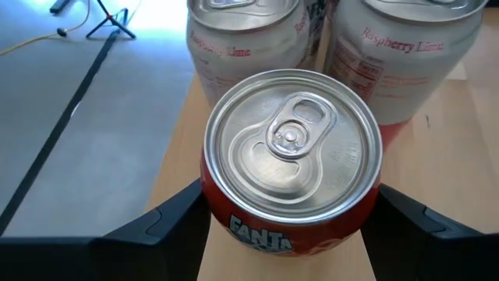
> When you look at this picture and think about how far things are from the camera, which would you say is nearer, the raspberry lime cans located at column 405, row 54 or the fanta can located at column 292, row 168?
The fanta can
